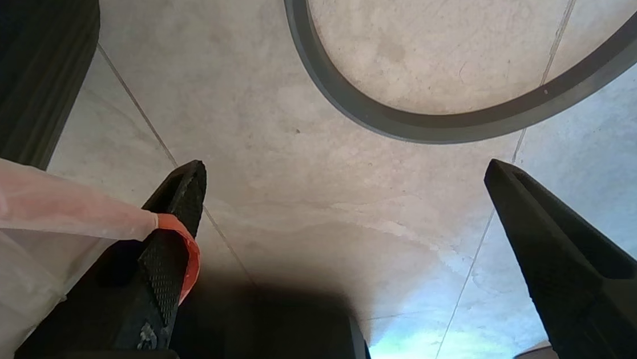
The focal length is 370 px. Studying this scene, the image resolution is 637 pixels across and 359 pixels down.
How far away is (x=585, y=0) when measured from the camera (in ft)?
0.775

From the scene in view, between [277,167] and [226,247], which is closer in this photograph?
[277,167]

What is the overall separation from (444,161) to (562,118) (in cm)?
10.3

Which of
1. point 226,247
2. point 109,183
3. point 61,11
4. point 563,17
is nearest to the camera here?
point 61,11

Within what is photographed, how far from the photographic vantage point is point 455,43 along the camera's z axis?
25.2 centimetres

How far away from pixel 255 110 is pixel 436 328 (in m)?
0.618

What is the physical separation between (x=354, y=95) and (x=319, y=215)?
15.9 cm

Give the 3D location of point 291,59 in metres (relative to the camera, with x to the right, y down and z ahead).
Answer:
(-0.018, -0.081, 0.249)

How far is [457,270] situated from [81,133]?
480 millimetres

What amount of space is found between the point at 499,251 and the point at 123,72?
475 mm

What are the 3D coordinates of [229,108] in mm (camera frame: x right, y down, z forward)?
(-67, -52, 275)

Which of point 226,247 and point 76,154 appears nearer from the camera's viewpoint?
point 76,154

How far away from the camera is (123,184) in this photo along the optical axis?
0.321 meters

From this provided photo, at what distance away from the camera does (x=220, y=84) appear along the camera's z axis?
0.258 m

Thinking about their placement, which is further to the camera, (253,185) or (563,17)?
(253,185)

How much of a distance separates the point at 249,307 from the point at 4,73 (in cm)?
40.5

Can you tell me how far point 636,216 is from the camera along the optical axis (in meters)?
0.450

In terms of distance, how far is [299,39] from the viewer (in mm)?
231

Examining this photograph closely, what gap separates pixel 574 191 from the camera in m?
0.399

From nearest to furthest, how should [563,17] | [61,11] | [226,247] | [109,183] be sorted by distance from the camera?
[61,11]
[563,17]
[109,183]
[226,247]

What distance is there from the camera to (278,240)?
422mm

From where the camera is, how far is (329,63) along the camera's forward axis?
25.0cm

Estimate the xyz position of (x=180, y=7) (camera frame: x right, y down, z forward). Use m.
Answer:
(-0.082, -0.101, 0.217)
